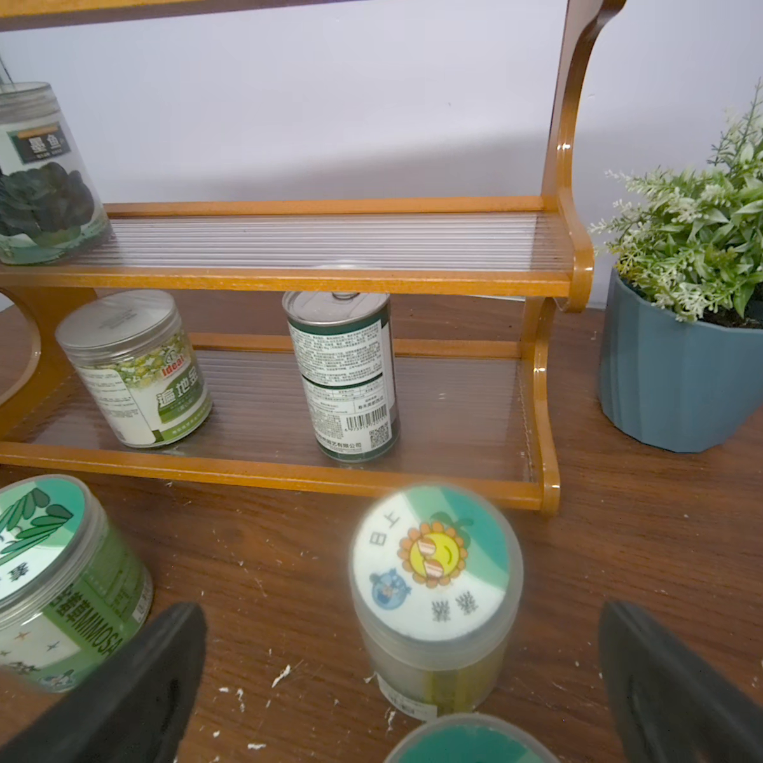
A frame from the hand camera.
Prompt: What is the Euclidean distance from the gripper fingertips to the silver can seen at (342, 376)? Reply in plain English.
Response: Roughly 21.2 cm.

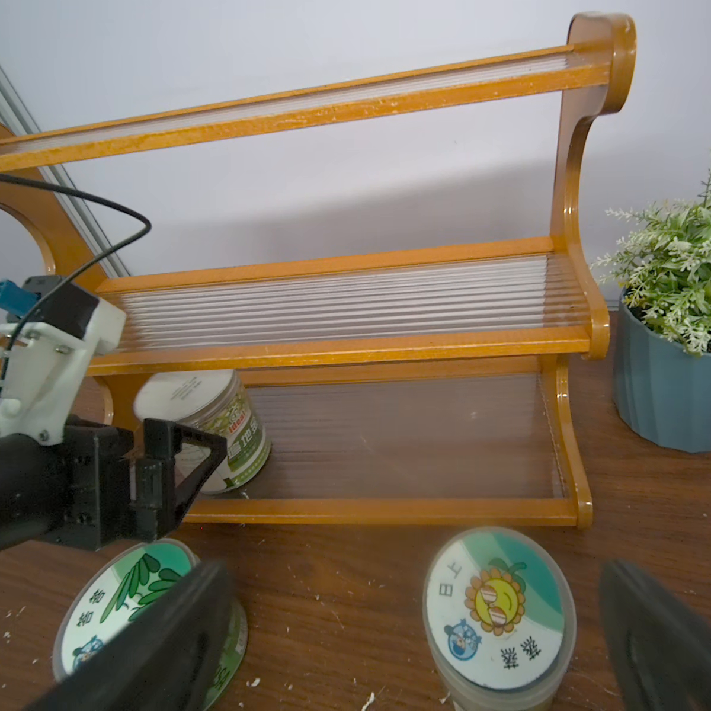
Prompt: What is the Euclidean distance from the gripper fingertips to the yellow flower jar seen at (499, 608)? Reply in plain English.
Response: Roughly 16.3 cm.

